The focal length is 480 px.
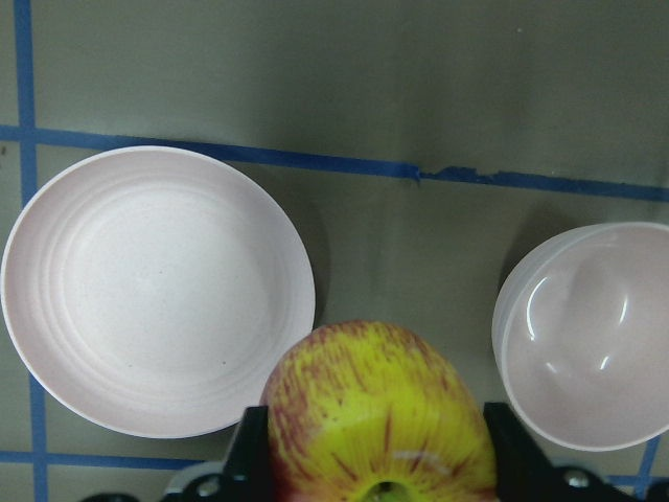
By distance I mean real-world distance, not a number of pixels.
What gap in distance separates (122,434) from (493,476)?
315 mm

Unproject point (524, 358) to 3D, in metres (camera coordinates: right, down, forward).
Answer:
(0.136, 0.080, 0.355)

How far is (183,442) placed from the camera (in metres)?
0.366

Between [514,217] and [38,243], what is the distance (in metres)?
0.323

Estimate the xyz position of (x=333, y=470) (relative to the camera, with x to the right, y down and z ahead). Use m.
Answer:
(-0.001, 0.056, 0.124)

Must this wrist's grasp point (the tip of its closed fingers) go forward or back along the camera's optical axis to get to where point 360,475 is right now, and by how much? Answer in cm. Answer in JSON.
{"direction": "back", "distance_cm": 3.6}

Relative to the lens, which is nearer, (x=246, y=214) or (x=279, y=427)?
(x=279, y=427)

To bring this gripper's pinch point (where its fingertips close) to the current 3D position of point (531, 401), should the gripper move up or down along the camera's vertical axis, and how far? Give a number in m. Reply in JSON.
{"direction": "down", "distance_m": 0.046}

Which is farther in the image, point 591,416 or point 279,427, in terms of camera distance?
point 591,416

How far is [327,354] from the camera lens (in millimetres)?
144

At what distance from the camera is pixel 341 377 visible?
0.135 m

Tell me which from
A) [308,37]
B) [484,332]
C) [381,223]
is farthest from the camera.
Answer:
[484,332]

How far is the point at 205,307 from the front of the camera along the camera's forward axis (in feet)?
1.111

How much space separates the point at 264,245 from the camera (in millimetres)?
324

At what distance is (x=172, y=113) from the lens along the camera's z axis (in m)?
0.309

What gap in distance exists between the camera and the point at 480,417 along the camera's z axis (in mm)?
137

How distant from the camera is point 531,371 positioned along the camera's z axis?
35.5 cm

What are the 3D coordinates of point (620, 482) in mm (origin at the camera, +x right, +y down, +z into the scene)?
(242, 200, 413)

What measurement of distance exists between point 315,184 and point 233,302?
10.0cm

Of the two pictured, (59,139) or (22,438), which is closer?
(59,139)

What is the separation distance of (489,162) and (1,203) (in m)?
0.326

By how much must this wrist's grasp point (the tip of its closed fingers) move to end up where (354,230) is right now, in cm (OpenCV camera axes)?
(-0.1, -7.2, 17.7)

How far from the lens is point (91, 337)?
33.7 cm

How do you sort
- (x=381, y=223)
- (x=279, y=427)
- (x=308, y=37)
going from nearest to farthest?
(x=279, y=427)
(x=308, y=37)
(x=381, y=223)

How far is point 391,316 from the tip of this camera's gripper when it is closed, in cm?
19.6

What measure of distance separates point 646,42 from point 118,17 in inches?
13.41

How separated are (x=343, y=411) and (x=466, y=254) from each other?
242 millimetres
